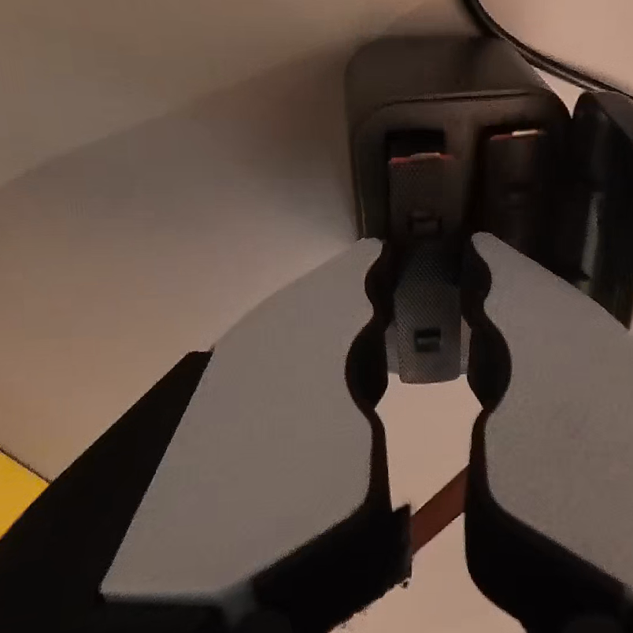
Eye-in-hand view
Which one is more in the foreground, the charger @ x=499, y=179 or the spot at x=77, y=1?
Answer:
The charger @ x=499, y=179
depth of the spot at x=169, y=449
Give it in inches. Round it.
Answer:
~3 inches
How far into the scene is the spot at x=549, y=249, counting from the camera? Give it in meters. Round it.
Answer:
~0.14 meters
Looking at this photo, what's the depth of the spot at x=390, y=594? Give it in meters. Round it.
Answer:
~0.33 meters
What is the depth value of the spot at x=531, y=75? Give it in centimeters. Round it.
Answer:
~13 centimeters
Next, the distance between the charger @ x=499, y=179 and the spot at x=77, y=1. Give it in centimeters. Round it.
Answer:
~11 centimeters
